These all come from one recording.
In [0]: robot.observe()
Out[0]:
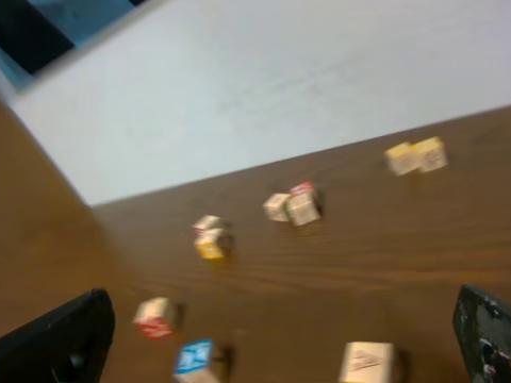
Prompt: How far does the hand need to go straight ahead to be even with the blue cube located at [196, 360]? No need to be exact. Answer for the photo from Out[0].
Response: 5 in.

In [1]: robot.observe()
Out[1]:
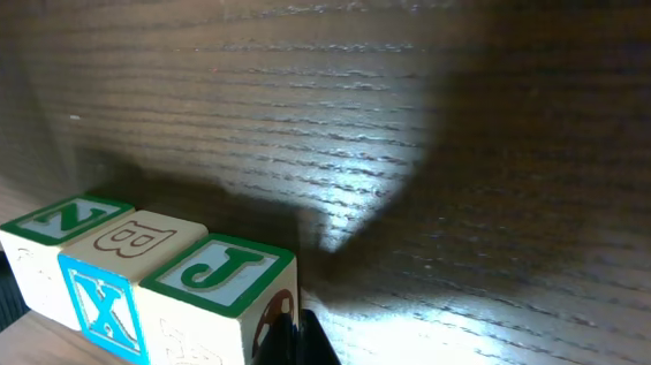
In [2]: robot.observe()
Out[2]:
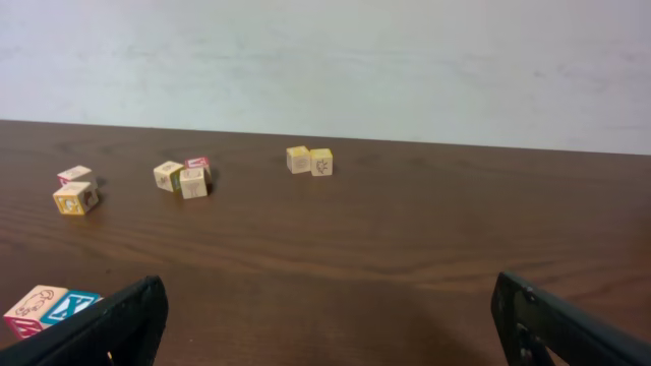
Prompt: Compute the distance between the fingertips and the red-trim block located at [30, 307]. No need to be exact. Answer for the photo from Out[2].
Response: 11 in.

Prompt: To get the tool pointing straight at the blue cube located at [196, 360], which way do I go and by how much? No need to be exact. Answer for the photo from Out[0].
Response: 3 in left / 7 in down.

